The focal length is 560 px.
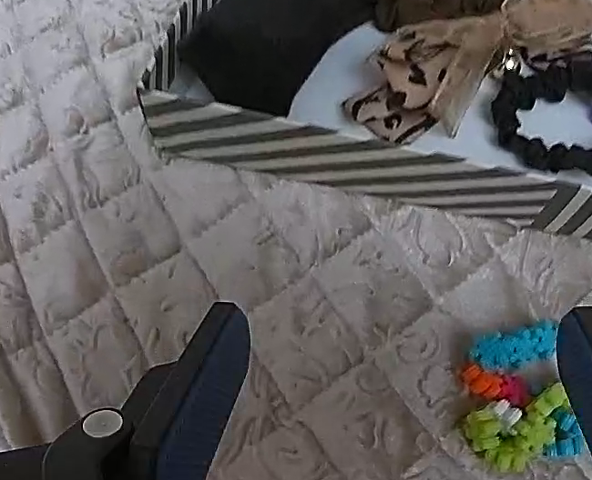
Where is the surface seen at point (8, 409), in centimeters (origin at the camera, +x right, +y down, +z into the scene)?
(-9.8, 5.8, 16.6)

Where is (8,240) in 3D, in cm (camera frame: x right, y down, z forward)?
(-11.2, 0.3, 19.7)

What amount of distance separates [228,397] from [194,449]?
19mm

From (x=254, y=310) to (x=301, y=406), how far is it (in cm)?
3.6

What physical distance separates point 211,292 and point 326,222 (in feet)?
0.158

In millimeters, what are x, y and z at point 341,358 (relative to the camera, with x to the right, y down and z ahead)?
(14, 38, 177)

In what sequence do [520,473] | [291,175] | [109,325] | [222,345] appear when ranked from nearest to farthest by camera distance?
[222,345]
[520,473]
[109,325]
[291,175]

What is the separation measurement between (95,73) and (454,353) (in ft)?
0.629

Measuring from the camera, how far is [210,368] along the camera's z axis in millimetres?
97

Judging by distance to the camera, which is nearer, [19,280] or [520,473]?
[520,473]

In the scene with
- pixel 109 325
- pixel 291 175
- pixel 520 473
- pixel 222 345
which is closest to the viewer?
pixel 222 345

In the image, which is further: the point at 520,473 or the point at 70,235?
the point at 70,235

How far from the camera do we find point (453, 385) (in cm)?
17.2

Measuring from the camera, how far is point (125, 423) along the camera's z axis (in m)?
0.081

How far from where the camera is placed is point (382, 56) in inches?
7.81

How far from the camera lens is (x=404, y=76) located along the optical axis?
19.9 centimetres

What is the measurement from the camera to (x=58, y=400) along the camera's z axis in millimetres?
170

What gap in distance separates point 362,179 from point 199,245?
0.062 meters

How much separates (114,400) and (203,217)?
0.073 m

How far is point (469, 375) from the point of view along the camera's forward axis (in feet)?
0.543

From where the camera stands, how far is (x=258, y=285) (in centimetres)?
19.0

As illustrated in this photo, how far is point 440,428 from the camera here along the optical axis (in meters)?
0.165

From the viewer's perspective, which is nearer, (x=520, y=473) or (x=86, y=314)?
(x=520, y=473)
